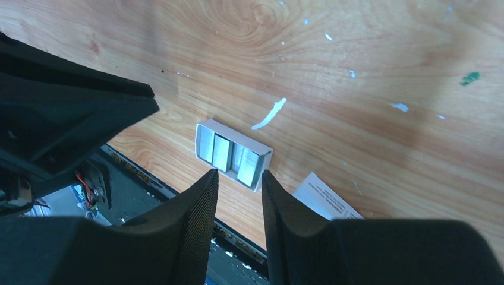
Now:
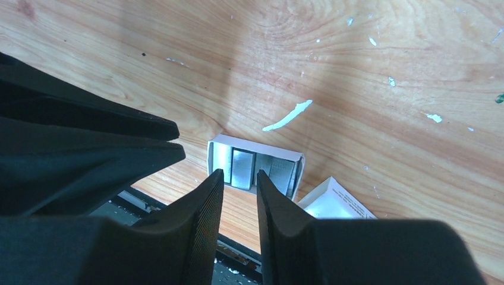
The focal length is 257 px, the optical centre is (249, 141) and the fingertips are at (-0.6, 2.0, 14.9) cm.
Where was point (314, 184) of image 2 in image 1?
[299, 180]
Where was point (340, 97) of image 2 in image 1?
[309, 93]
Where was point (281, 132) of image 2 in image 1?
[266, 130]
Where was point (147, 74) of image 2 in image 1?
[167, 87]
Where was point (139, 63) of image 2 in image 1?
[161, 78]
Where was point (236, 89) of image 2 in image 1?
[227, 93]
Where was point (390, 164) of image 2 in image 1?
[366, 158]
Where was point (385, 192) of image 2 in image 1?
[365, 188]
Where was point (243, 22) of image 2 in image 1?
[225, 35]
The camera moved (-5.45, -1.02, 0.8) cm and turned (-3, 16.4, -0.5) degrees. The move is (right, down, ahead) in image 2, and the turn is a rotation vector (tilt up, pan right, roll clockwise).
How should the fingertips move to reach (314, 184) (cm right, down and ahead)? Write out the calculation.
Match in image 1: (299, 180)
Lens distortion: small
Corrected for the turn = (299, 180) rotated by (3, -16.4, 0.5) degrees = (224, 166)
Parallax in x = 224 − 314 = -90 px
Pixels from centre = 224 − 249 = -25 px
Depth = (focal length × move right − pixels from centre × move ahead) ÷ parallax = (257 × (-5.45) − (-25) × 0.8) ÷ (-90) = (-1400.65 − (-20)) ÷ (-90) = -1380.65 ÷ (-90) = 15.3 cm
Right of the camera = (x − centre x) × depth ÷ focal length = (314 − 249) × 15.3 ÷ 257 = 3.9 cm
Down from the camera = (y − centre y) × depth ÷ focal length = (184 − 141) × 15.3 ÷ 257 = 2.6 cm
From the fingertips = (right, down, depth) − fingertips = (3.9, 2.6, 15.3) − (-0.6, 2.0, 14.9) = (4.5, 0.6, 0.4) cm
Would closing now pinch that exact spot? maybe
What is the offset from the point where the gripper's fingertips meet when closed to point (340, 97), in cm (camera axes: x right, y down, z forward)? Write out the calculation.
Match in image 1: (309, 93)
Lens distortion: small
Corrected for the turn = (309, 93) rotated by (3, -16.4, 0.5) degrees = (235, 80)
Parallax in x = 235 − 340 = -105 px
Pixels from centre = 235 − 249 = -14 px
Depth = (focal length × move right − pixels from centre × move ahead) ÷ parallax = (257 × (-5.45) − (-14) × 0.8) ÷ (-105) = (-1400.65 − (-11.2)) ÷ (-105) = -1389.45 ÷ (-105) = 13.2 cm
Right of the camera = (x − centre x) × depth ÷ focal length = (340 − 249) × 13.2 ÷ 257 = 4.7 cm
Down from the camera = (y − centre y) × depth ÷ focal length = (97 − 141) × 13.2 ÷ 257 = -2.3 cm
From the fingertips = (right, down, depth) − fingertips = (4.7, -2.3, 13.2) − (-0.6, 2.0, 14.9) = (5.3, -4.3, -1.7) cm
Would closing now pinch that exact spot? no
